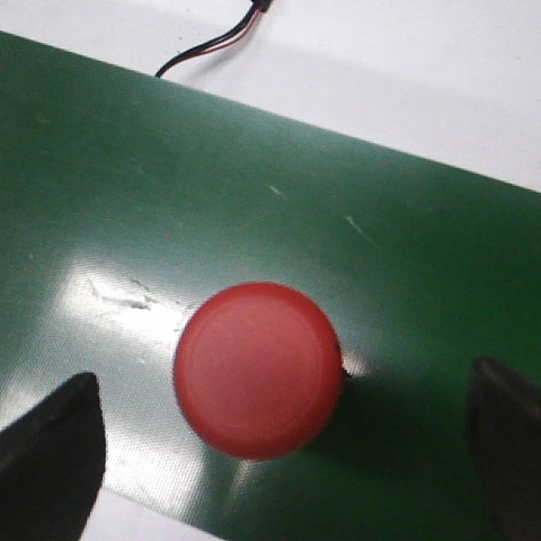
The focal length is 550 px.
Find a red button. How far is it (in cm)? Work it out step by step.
Position in the image: (258, 365)
Endpoints: (258, 283), (258, 459)
Size in the image = 459 - 283 = 176 px
Physical size ≈ 3.5 cm
Distance from the camera = focal length · physical size / size in the image = 550 · 3.5 / 176 = 10.9 cm
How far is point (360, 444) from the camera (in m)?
0.185
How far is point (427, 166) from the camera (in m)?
0.208
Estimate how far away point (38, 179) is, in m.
0.222
